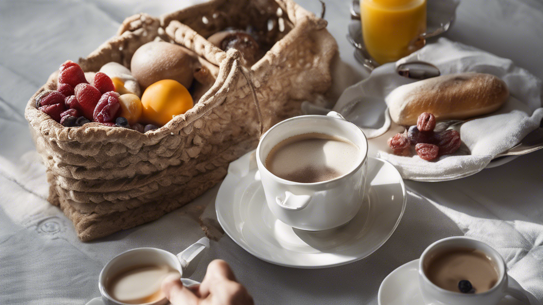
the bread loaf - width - 0.04 metres
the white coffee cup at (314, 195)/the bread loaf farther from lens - the bread loaf
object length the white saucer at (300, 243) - 0.15 metres
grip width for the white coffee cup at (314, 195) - 0.09 metres
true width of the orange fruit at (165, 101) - 0.05 metres
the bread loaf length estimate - 0.12 metres
